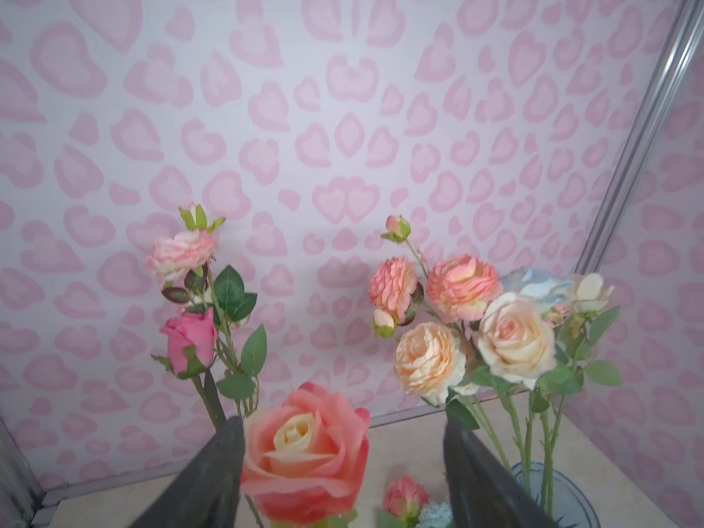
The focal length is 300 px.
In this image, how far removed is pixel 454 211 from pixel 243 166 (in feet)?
1.29

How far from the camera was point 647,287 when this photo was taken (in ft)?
2.10

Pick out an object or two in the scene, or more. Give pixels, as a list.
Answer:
- coral rose [305,452]

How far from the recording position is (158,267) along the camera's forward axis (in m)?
0.28

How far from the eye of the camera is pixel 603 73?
21.82 inches

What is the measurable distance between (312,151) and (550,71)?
1.437 ft

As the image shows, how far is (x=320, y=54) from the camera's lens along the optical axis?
41.9 cm

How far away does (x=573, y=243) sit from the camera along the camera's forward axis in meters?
0.71

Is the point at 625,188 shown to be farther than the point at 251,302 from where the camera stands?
Yes

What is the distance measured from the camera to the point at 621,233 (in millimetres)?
672

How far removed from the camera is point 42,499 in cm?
53.6

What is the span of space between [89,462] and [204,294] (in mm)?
517

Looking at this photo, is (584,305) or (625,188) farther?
(625,188)

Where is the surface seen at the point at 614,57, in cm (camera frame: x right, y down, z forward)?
(46.8, -34.5, 54.8)

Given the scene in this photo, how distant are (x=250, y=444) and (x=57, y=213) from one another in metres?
0.44

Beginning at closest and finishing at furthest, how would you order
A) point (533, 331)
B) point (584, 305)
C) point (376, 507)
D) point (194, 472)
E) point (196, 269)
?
point (194, 472), point (533, 331), point (196, 269), point (584, 305), point (376, 507)

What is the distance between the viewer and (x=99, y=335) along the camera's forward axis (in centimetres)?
46.6

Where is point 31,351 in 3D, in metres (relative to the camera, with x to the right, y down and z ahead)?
(-0.502, 0.128, 0.444)
